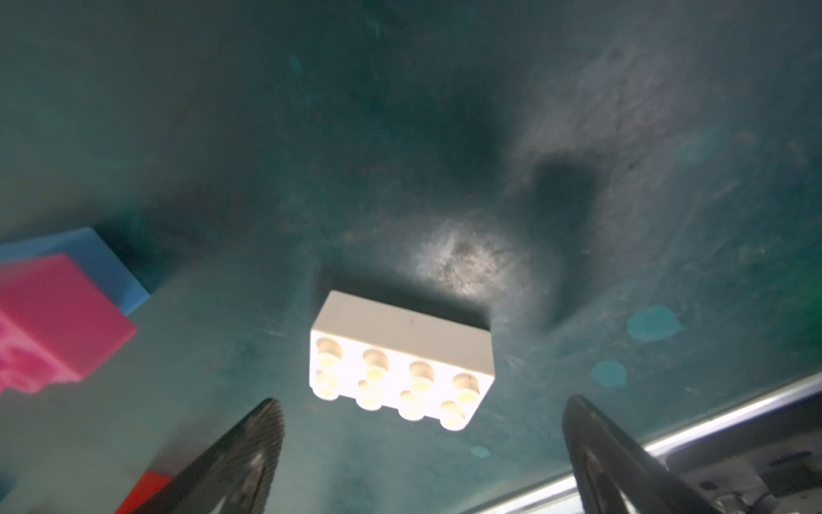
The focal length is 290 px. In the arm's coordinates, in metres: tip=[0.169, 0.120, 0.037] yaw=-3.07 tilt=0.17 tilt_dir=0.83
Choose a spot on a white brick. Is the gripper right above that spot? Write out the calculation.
White brick: pixel (400, 360)
Going straight down, the gripper lands at: (419, 389)
Offset right in the image ≈ -0.007 m
Offset up in the image ≈ 0.011 m
Image right, in the arm's axes = (cos(yaw), sin(yaw)) = (cos(-3.07), sin(-3.07)) = (-0.997, -0.072)
Image up, in the arm's axes = (-sin(yaw), cos(yaw)) = (0.072, -0.997)
Move = offset right · image right + offset up · image up = -0.007 · (-0.997, -0.072) + 0.011 · (0.072, -0.997) = (0.008, -0.010) m
Goal = tip + move = (0.169, 0.120) + (0.008, -0.010) = (0.177, 0.110) m
Length of the move = √(0.008² + (-0.010)²) = 0.013 m
Lined up (within 0.02 m)? 0.013 < 0.02, so yes
